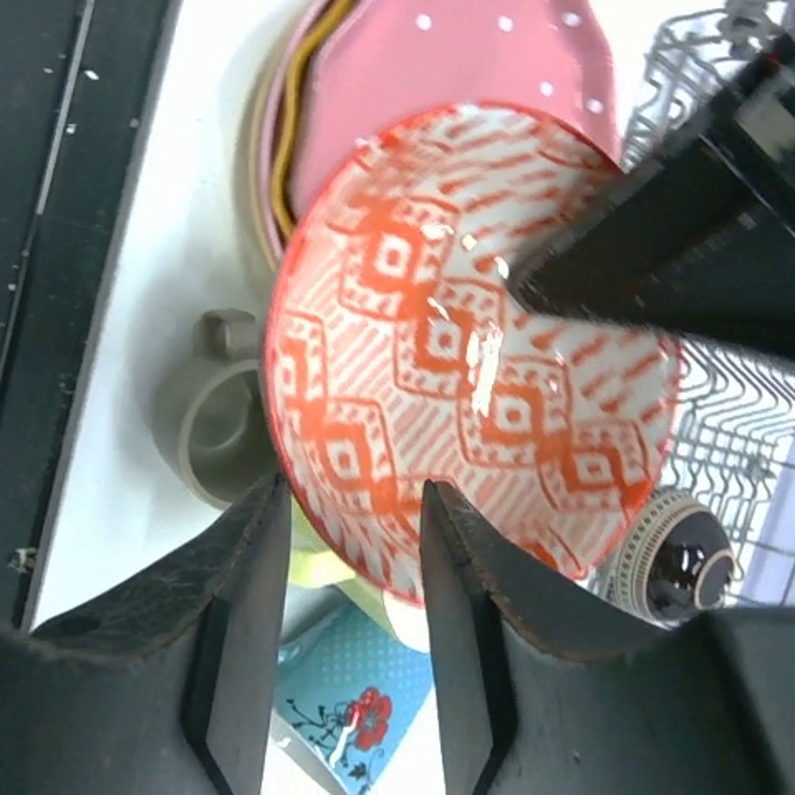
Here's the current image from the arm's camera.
Question: To put the pink plate near (416, 57) at the blue mug, which way in the frame must it move? Answer with up or down. Format: JSON
Answer: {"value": "down"}

Question: Which lateral direction increases the gripper's distance from the pink plate near (416, 57)? Format: JSON
Answer: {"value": "left"}

